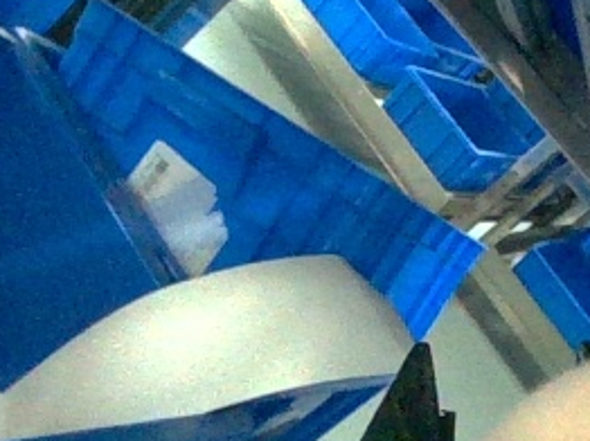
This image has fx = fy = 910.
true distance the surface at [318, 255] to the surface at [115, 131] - 18.9 centimeters
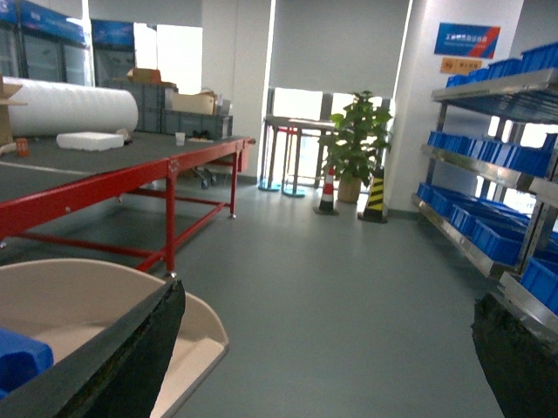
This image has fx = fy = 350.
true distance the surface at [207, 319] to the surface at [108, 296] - 8.8 centimeters
